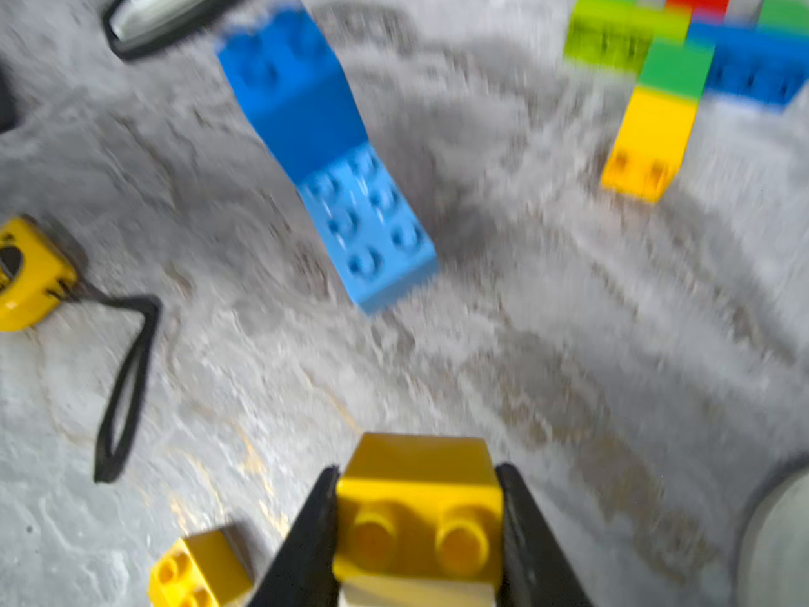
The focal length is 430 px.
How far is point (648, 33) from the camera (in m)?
0.246
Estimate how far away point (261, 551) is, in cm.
20.3
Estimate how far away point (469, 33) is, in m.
0.307
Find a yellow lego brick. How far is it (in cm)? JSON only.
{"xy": [199, 580], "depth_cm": 17.8}
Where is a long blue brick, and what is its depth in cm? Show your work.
Location: (380, 246)
Edge pixels: (328, 253), (407, 205)
Apparent span = √((407 − 328)² + (253 − 205)²) = 92 px
Actual span ≈ 3.1 cm
Distance = focal length × actual span / apparent span = 430 × 3.1 / 92 = 14.5 cm
